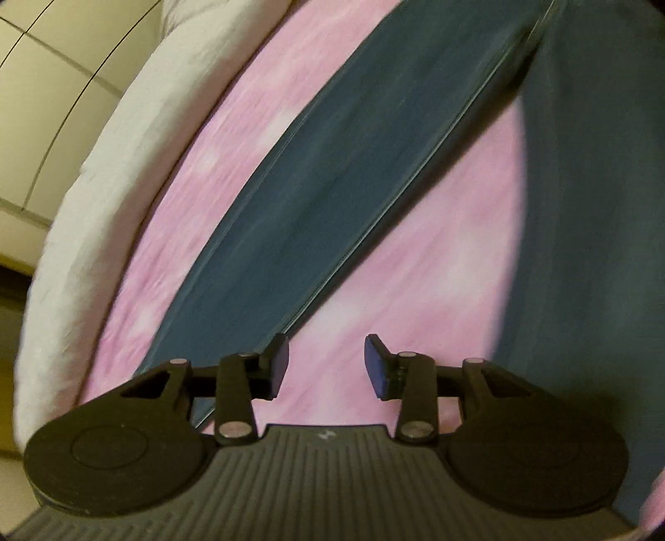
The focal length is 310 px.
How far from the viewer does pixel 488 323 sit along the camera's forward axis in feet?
0.645

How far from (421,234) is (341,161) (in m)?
0.120

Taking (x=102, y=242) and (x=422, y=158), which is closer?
(x=422, y=158)

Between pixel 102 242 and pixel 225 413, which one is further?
pixel 102 242

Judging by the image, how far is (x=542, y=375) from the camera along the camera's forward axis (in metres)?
0.159

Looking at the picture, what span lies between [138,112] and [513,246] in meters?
0.698

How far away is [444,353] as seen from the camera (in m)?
0.207

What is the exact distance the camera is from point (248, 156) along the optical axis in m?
0.394

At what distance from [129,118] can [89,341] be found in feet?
1.623

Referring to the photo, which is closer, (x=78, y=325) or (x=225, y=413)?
(x=225, y=413)

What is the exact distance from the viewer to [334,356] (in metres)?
0.249

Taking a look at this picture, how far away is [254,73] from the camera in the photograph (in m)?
0.479

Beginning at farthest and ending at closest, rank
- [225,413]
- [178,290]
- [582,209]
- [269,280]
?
[178,290] → [269,280] → [582,209] → [225,413]

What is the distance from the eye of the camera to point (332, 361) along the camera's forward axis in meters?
0.249

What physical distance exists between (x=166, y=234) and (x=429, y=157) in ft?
1.310

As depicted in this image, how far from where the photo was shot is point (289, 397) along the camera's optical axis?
258 mm

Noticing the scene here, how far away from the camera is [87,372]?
45.4 centimetres

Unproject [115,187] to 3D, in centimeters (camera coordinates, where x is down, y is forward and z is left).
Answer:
(-14.0, 43.1, 37.7)

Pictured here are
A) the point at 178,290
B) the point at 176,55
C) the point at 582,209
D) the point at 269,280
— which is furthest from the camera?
the point at 176,55

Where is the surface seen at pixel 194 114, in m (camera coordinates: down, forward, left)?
(-0.276, 0.468, 0.248)

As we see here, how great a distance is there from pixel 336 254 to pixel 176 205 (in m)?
0.326

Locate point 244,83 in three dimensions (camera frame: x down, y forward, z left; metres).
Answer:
(-0.338, 0.481, 0.161)

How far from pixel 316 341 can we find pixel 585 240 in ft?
0.757
